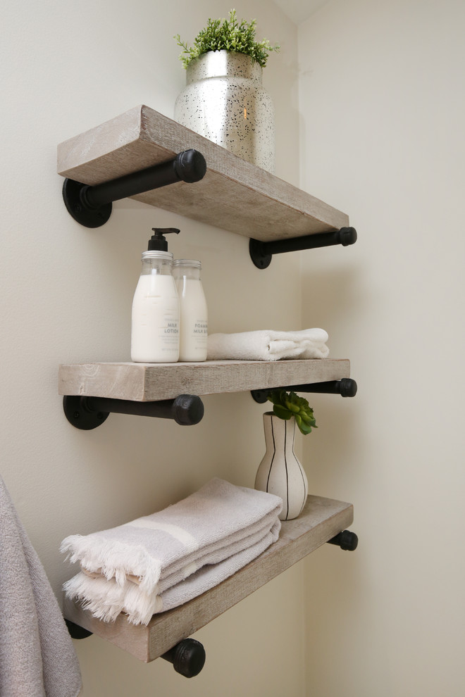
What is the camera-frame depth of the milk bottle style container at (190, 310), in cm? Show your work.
Edges: (188, 259), (195, 362)
True size across the line of sight ≈ 14.6 cm
Apparent size = √((195 − 188)² + (362 − 259)²) = 103 px
Focal length ≈ 450 px
Depth = focal length × true size ÷ apparent size = 450 × 14.6 ÷ 103 = 63.8 cm
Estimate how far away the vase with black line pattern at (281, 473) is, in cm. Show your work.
Edges: (281, 419), (281, 520)
True size across the line of sight ≈ 19.3 cm
Apparent size = 520 − 419 = 101 px
Depth = focal length × true size ÷ apparent size = 450 × 19.3 ÷ 101 = 86.0 cm
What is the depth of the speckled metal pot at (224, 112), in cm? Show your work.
Edges: (239, 53), (240, 157)
True size across the line of sight ≈ 17.1 cm
Apparent size = √((240 − 239)² + (157 − 53)²) = 104 px
Depth = focal length × true size ÷ apparent size = 450 × 17.1 ÷ 104 = 74.0 cm
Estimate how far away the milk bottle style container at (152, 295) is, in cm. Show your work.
Edges: (155, 228), (155, 363)
True size across the line of sight ≈ 17.2 cm
Apparent size = 363 − 228 = 135 px
Depth = focal length × true size ÷ apparent size = 450 × 17.2 ÷ 135 = 57.3 cm
